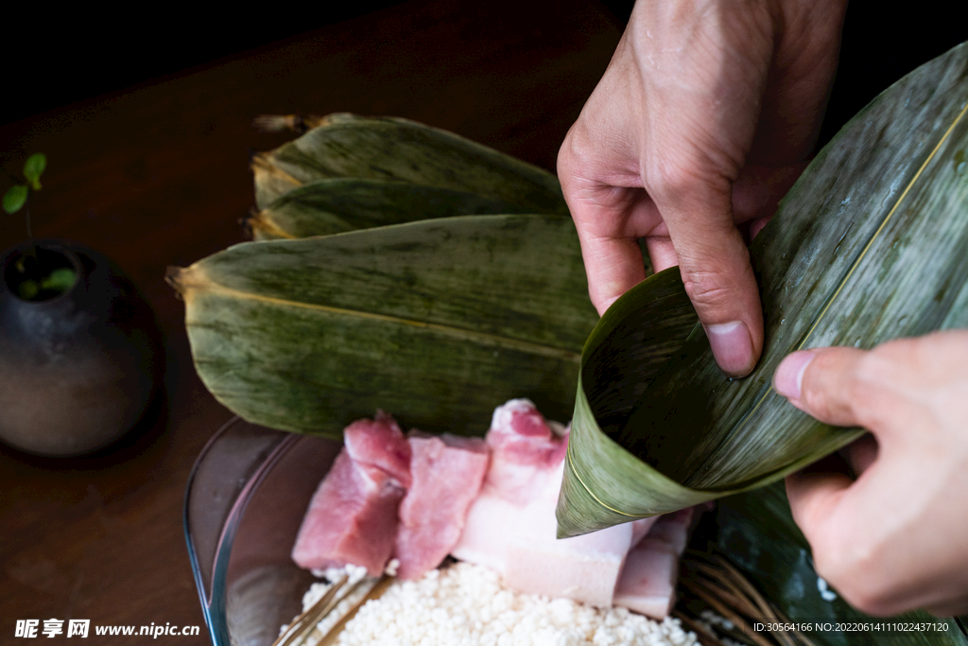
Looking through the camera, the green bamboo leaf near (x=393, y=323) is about 37.6 cm away.
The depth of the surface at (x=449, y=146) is 41.2 cm.
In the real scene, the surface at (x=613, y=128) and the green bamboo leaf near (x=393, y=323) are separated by 12.4 cm, point to point.
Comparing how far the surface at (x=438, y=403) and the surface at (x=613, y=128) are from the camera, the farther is the surface at (x=438, y=403).
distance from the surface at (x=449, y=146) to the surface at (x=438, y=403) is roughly 11.5 cm
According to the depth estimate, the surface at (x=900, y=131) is 26.0 cm from the camera.
